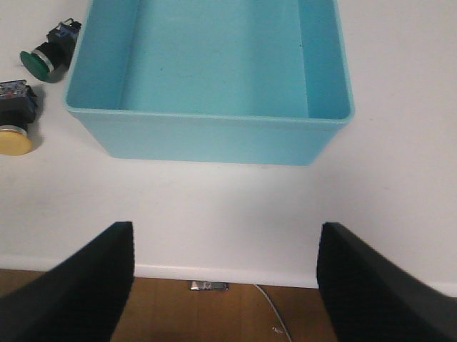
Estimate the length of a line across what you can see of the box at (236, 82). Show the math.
Real size ≈ 23.5 cm
Opposite edges: (68, 82), (348, 82)
Apparent size = 348 - 68 = 280 px
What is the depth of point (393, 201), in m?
0.36
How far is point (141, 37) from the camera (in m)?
0.44
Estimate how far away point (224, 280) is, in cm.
33.6
